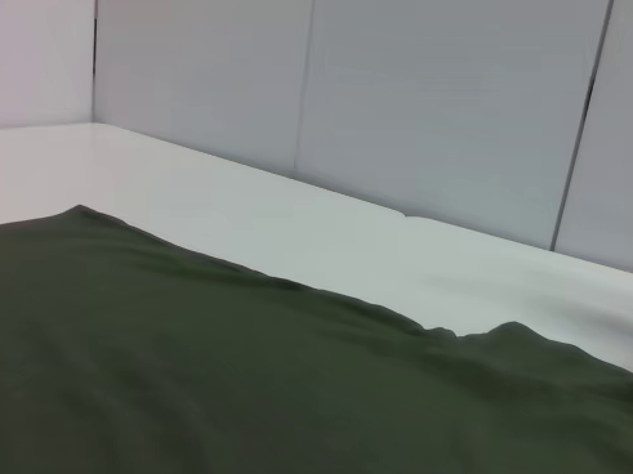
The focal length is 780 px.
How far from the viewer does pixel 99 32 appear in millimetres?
1266

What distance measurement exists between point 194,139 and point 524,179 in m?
0.52

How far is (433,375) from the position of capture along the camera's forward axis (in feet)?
1.89

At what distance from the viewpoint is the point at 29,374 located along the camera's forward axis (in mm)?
505

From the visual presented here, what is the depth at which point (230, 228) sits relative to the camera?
2.863 feet

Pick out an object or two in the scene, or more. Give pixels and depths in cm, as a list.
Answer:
- shirt [245, 417]: 48.6 cm
- table [311, 232]: 90.1 cm

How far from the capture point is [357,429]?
0.49 metres

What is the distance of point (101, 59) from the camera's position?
127.9 centimetres

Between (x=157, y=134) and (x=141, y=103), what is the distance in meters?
0.06

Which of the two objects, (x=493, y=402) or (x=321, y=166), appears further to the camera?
(x=321, y=166)

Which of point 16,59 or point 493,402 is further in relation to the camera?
point 16,59

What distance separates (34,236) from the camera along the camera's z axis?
0.75m

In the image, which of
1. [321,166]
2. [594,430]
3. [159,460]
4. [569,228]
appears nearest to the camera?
[159,460]

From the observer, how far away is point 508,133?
38.33 inches

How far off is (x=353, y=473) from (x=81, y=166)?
0.71 meters

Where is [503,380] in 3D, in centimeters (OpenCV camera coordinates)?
(13.6, 10.5, 57.1)

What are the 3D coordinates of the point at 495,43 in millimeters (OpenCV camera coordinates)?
(217, -235, 959)

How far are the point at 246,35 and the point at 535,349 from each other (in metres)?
0.68
